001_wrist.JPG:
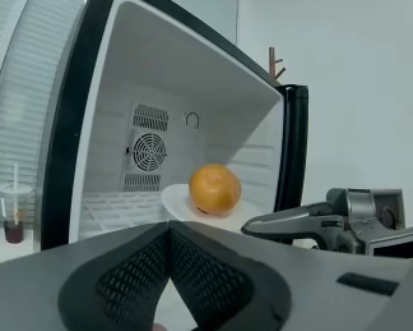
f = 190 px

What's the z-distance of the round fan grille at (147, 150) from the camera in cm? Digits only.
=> 38.9
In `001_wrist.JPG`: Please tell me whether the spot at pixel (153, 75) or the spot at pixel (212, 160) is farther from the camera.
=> spot at pixel (212, 160)
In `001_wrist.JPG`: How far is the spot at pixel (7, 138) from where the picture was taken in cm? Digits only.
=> 36.1
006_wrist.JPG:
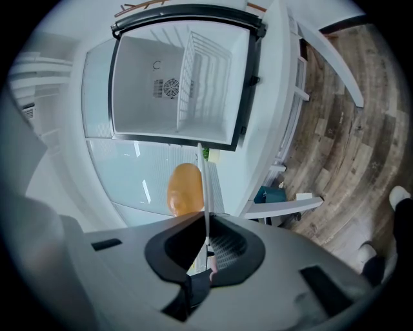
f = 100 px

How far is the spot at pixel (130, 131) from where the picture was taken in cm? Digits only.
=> 27.3
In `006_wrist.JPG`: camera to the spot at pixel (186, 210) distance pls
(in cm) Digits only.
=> 12.7
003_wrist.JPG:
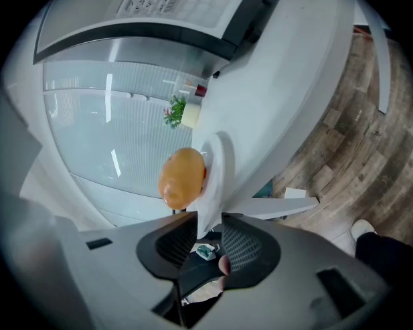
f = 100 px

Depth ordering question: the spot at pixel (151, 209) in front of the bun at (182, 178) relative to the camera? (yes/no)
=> no
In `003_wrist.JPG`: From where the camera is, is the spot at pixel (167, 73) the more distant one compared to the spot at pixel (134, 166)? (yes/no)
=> no
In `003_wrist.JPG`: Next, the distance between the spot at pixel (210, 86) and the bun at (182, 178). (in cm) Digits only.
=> 42.8
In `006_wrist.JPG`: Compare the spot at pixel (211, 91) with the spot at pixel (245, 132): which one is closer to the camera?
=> spot at pixel (245, 132)
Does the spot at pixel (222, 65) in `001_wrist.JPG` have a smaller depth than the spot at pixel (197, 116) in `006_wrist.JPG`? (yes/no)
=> yes
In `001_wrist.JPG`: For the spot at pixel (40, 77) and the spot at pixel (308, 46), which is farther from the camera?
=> spot at pixel (308, 46)
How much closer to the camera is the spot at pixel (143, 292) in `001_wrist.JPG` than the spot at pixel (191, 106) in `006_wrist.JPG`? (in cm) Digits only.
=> 33.4
